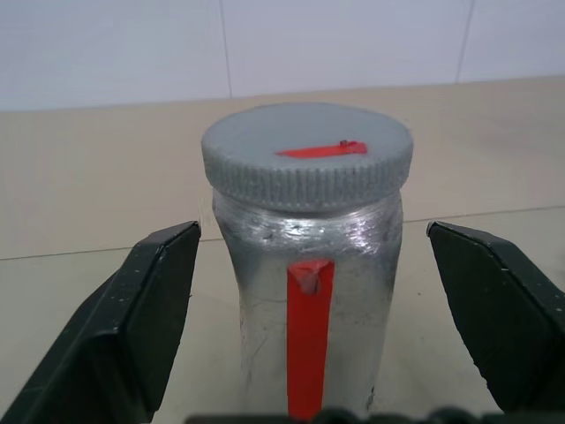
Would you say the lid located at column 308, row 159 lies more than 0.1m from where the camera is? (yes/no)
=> no
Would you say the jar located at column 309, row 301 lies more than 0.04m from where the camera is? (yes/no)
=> yes
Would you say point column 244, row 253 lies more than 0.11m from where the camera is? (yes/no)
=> no
